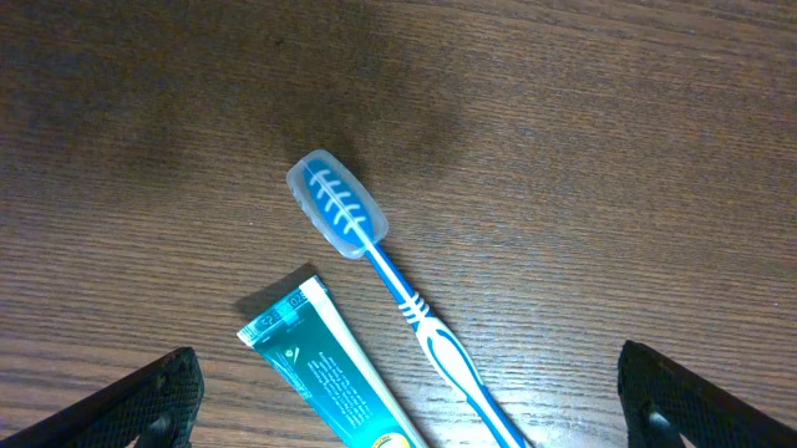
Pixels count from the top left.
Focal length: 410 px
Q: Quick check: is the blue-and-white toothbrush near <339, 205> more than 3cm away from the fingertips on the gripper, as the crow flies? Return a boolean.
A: true
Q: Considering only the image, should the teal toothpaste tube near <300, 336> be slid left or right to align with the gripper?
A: right
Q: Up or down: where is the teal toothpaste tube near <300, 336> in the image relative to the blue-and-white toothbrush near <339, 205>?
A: down
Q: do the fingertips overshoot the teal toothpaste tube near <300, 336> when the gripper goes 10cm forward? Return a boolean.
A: true
